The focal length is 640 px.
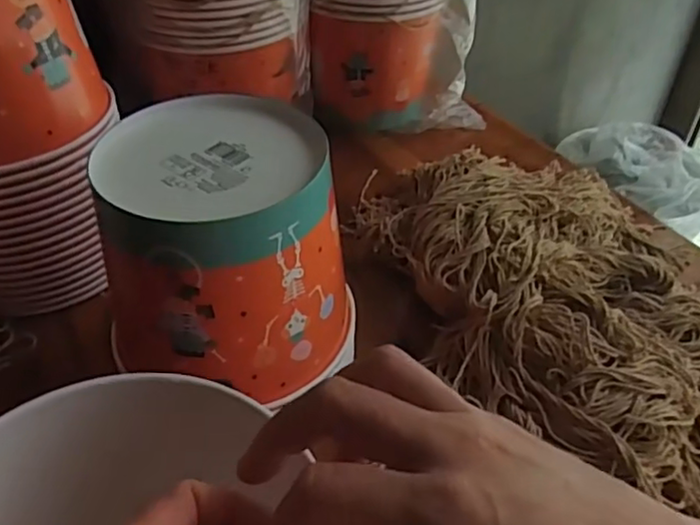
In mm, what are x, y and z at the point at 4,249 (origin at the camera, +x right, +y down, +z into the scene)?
(-244, -10, 449)

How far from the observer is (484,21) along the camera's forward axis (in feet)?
3.595

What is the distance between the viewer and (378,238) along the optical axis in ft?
1.728

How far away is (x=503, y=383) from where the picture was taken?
1.315 feet

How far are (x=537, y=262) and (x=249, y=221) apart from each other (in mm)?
225

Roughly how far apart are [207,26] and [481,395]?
1.192 ft

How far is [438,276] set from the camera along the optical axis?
1.480 ft

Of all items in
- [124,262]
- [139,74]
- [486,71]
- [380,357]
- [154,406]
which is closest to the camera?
[380,357]

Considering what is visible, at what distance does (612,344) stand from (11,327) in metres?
0.419

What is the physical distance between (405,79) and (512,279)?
12.11 inches

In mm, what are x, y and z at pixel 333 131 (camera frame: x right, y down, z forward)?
(-19, -144, 702)

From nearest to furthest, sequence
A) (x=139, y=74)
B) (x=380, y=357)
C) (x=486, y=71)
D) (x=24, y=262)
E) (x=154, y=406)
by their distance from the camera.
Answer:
(x=380, y=357)
(x=154, y=406)
(x=24, y=262)
(x=139, y=74)
(x=486, y=71)

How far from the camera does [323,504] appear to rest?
0.197 metres

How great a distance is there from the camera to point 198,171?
1.154ft

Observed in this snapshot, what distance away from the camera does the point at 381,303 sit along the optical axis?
1.718 ft

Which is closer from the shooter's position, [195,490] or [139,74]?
[195,490]

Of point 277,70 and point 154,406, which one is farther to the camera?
point 277,70

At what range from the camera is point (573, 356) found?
391mm

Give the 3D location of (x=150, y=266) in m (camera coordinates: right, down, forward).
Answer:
(-0.104, 0.002, 0.331)

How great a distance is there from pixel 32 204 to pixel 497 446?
1.238ft

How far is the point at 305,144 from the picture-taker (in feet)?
1.205

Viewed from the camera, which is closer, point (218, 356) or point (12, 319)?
point (218, 356)

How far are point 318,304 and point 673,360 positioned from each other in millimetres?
225
